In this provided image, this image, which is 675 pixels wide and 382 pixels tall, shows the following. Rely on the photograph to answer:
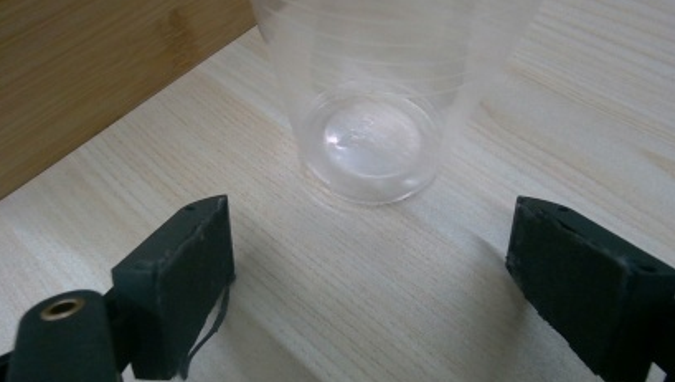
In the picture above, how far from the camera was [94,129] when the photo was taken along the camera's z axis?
12.5cm

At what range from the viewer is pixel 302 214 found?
111mm

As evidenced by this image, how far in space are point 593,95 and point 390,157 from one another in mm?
93

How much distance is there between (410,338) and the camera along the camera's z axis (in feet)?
0.302

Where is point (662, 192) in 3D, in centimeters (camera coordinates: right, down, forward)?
(10.1, 0.0, 11.1)

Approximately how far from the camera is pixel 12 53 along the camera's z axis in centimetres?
9.5

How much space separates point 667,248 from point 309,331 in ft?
0.344

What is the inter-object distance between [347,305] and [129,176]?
0.083m

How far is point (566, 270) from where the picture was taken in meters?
0.069

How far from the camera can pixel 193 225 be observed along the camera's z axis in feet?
0.237

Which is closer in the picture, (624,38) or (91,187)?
(91,187)

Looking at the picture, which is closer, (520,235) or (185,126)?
(520,235)

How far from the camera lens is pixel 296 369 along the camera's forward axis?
89 millimetres

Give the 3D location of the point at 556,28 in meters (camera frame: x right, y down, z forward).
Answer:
(0.093, -0.069, 0.151)

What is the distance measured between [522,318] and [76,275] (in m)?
0.124

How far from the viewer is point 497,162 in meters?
0.119

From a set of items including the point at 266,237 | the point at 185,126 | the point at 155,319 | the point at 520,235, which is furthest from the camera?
the point at 185,126
